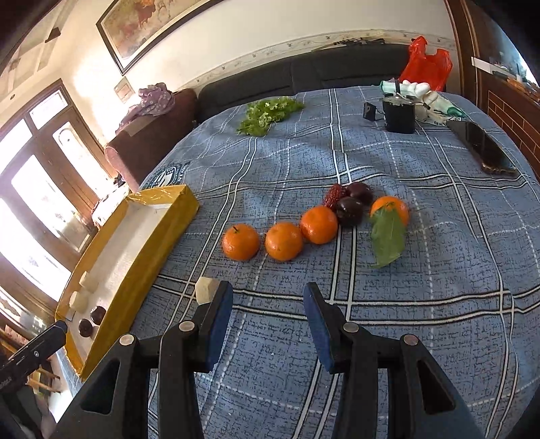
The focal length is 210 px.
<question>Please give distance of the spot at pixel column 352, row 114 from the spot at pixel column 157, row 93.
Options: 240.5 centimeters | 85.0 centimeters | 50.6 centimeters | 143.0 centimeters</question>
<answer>143.0 centimeters</answer>
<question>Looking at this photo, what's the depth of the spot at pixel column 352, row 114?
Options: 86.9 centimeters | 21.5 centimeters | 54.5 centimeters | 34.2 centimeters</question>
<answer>34.2 centimeters</answer>
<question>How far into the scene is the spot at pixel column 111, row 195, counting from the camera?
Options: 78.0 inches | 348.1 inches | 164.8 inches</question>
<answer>78.0 inches</answer>
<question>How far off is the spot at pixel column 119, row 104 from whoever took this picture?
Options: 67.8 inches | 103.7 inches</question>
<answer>67.8 inches</answer>
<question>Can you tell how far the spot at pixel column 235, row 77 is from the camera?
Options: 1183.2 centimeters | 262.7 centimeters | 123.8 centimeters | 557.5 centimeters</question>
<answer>123.8 centimeters</answer>
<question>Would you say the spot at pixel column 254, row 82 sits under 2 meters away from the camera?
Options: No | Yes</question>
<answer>Yes</answer>
